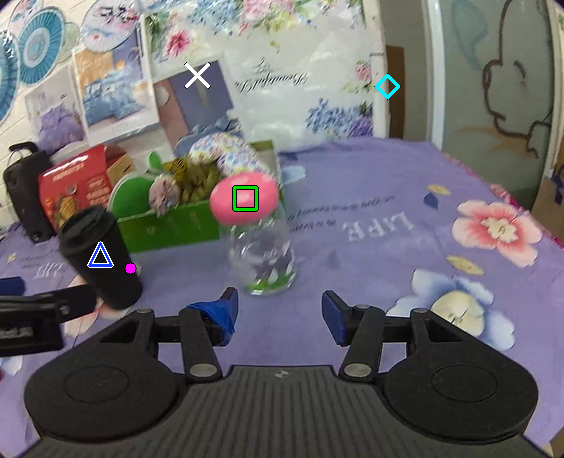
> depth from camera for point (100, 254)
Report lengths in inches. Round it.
9 in
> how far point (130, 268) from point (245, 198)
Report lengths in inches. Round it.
7 in
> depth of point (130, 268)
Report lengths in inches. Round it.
11 in
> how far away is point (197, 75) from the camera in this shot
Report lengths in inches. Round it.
17 in
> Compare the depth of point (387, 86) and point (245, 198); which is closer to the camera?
point (245, 198)
